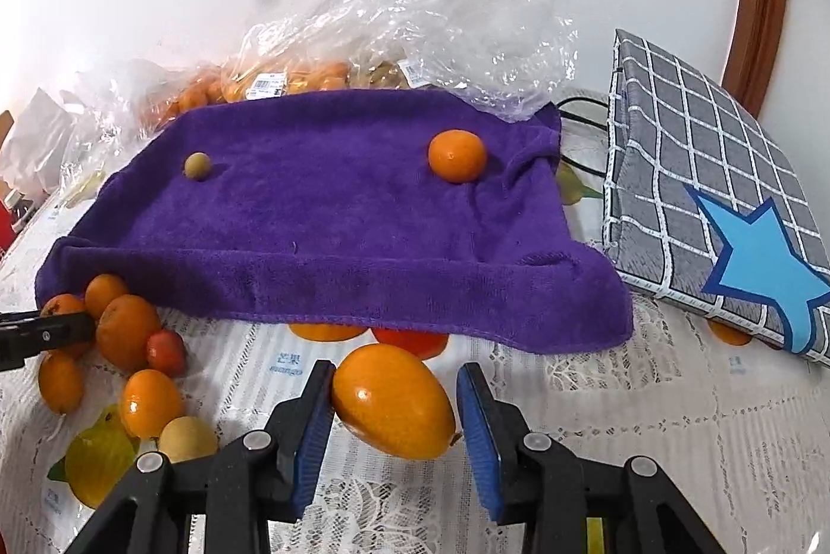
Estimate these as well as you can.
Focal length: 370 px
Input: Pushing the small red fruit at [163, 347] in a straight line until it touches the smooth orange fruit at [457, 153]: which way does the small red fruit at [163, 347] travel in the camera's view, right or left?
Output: right
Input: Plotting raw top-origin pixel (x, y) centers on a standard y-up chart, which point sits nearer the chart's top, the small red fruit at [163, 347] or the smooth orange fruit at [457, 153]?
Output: the small red fruit
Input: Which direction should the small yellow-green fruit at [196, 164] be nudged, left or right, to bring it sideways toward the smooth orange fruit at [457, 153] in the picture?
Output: right
